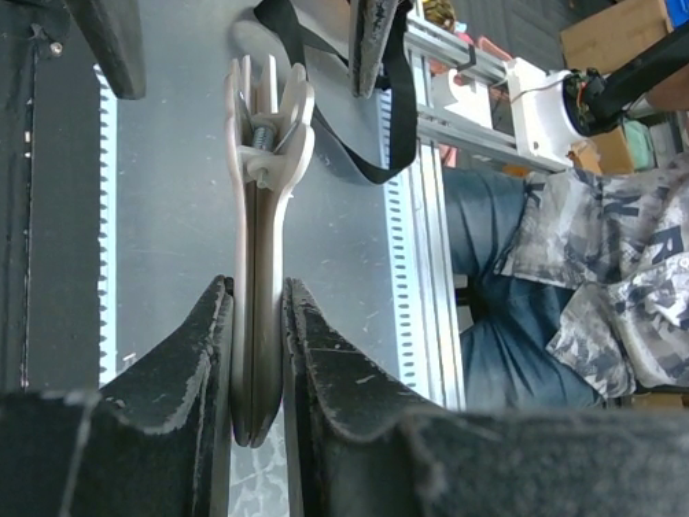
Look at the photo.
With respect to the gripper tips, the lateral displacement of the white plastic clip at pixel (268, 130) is 2 mm right.
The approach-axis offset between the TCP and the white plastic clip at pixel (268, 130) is 40 mm.
